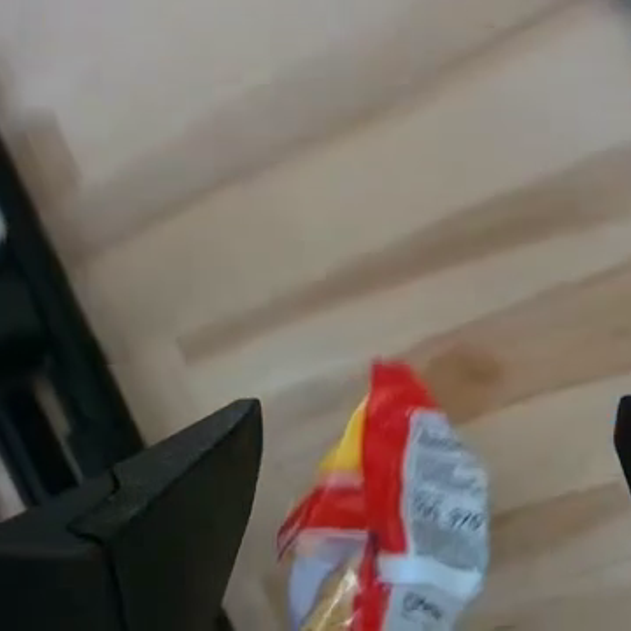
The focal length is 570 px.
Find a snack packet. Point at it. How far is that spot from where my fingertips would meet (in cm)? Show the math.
Where the fingertips would meet: at (439, 420), depth ~ 11.0 cm
Snack packet: at (384, 533), depth ~ 20.0 cm
Ahead = object depth - fingertip depth = 20.0 - 11.0 = 9.0 cm
Right of the fingertips ~ -1.1 cm
Down from the fingertips ~ 5.6 cm
Distance = sqrt(ahead**2 + right**2 + down**2) = sqrt(9.0**2 + (-1.1)**2 + 5.6**2) = 10.7 cm
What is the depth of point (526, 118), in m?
0.233
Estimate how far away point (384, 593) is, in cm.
19.4
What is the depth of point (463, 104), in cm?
23.7
